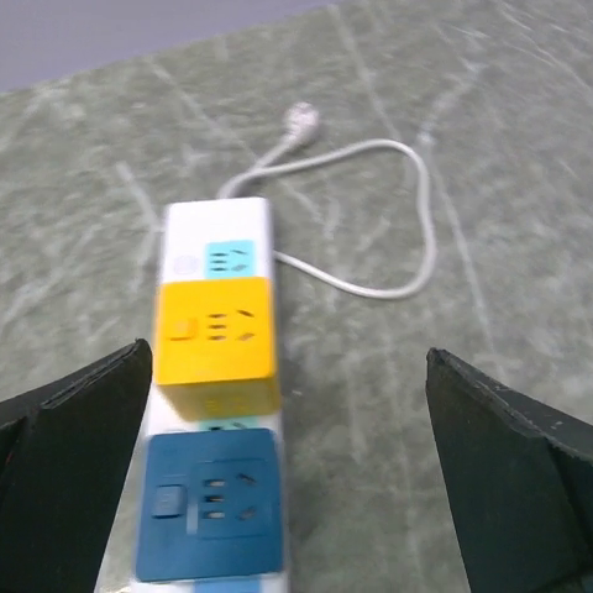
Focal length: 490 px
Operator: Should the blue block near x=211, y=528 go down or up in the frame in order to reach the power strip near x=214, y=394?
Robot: up
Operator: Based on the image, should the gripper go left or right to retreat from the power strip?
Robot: right
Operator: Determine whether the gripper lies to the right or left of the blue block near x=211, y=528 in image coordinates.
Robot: right
